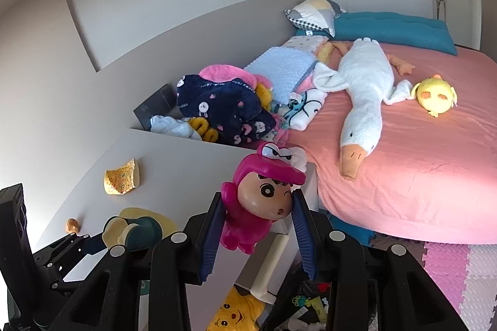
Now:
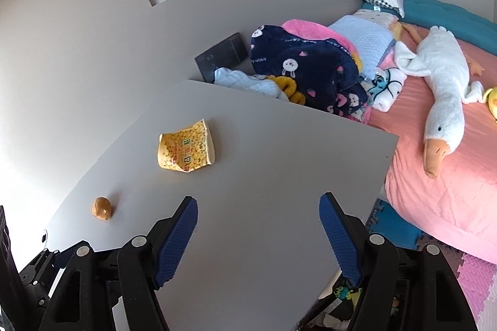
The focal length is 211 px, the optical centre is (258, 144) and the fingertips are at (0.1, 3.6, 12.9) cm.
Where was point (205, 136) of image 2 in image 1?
[132, 169]
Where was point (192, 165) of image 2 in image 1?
[125, 189]
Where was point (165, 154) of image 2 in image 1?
[108, 183]
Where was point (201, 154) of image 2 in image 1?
[129, 181]
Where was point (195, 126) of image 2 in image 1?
[128, 163]
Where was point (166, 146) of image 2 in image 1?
[109, 178]
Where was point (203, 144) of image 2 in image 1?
[131, 175]
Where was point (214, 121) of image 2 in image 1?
[142, 159]
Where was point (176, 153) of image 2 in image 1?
[115, 183]
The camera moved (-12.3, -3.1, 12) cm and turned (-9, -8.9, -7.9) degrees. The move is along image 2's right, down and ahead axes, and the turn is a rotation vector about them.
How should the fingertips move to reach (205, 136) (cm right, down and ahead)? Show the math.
Match in image 1: (132, 169)
Lens distortion: too large to triangulate
Depth by eye: about 29.9 cm
Right of the camera: about -7.7 cm
Down from the camera: about -1.3 cm
From the fingertips = (right, down, depth) - fingertips = (-7.7, -1.3, 29.9) - (0.1, 3.6, 12.9) = (-7.8, -4.9, 17.0) cm
Would closing now pinch that exact spot? no
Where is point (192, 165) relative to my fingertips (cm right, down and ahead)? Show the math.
Match in image 1: (125, 189)
Lens distortion: too large to triangulate
Depth by eye: about 27.1 cm
Right of the camera: about -8.8 cm
Down from the camera: about 2.8 cm
From the fingertips = (right, down, depth) - fingertips = (-8.8, 2.8, 27.1) - (0.1, 3.6, 12.9) = (-8.9, -0.8, 14.2) cm
Would closing now pinch that exact spot? no
